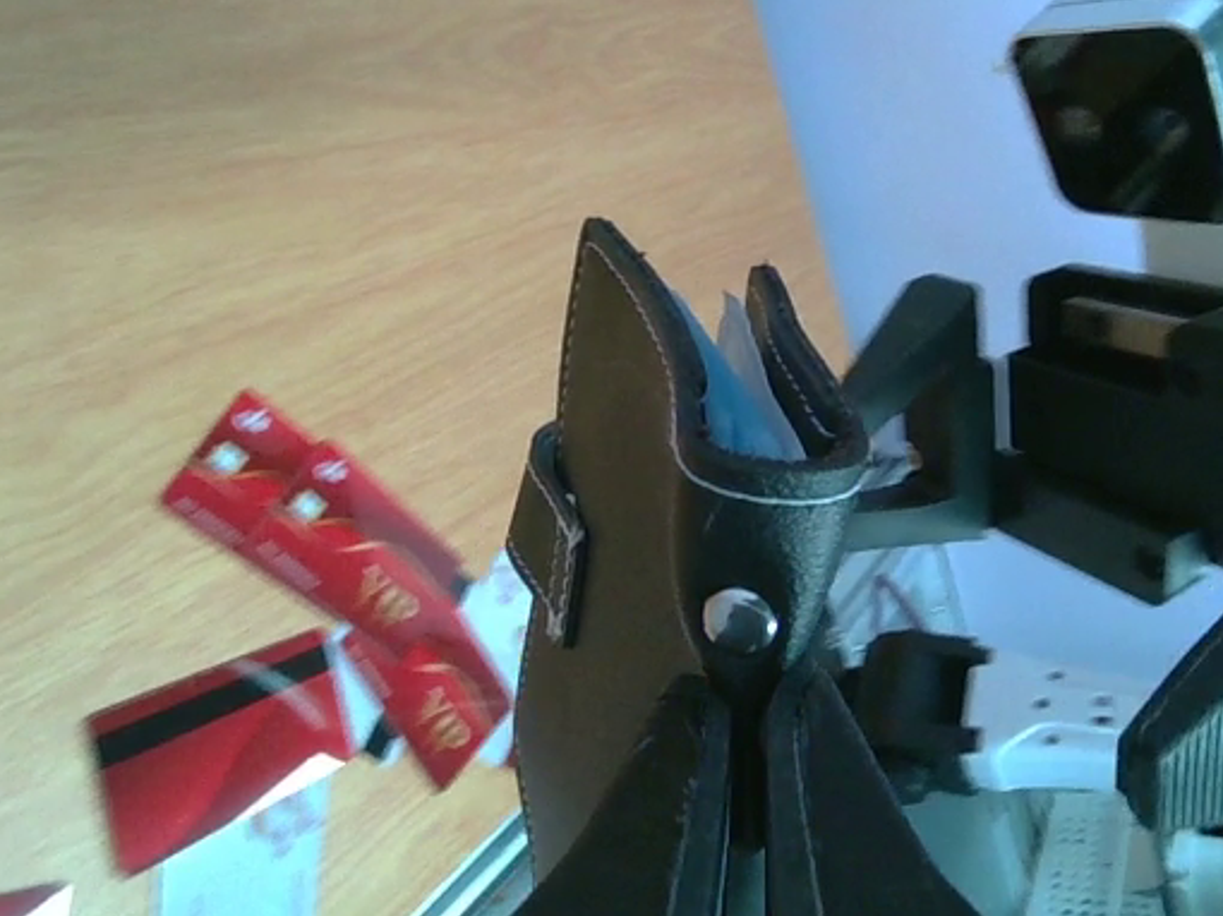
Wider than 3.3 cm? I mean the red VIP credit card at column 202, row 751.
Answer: yep
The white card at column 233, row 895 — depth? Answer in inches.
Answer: 12.8 in
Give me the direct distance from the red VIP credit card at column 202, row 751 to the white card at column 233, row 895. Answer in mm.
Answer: 52 mm
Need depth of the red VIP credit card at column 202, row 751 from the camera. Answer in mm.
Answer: 323 mm
